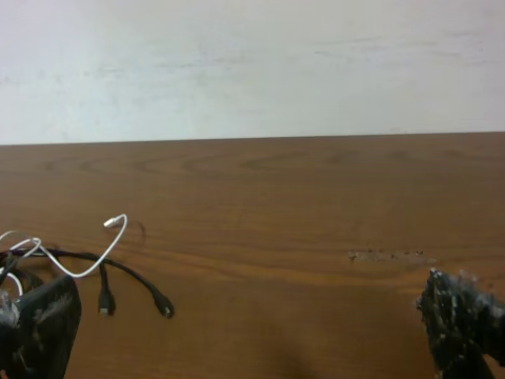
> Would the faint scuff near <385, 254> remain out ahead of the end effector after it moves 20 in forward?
Nope.
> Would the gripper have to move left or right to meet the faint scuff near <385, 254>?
Right.
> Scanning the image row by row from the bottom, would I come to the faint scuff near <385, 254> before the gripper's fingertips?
Nope.
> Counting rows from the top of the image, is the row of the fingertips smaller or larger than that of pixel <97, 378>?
Smaller.
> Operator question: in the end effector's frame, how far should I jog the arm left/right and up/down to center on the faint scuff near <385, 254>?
5.5 in to the right, then 5.1 in down.
